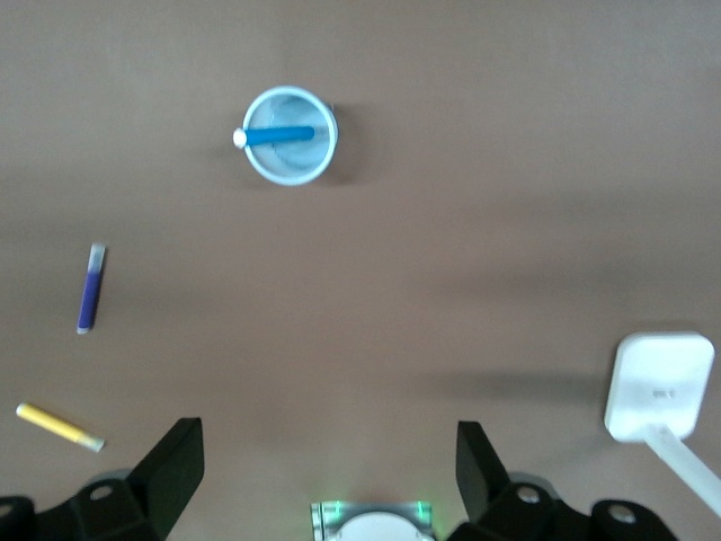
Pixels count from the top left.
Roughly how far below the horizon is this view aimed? approx. 70 degrees
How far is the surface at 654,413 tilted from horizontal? approx. 2 degrees
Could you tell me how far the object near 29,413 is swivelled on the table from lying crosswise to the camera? approx. 36 degrees
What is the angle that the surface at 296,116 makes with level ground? approx. 10 degrees
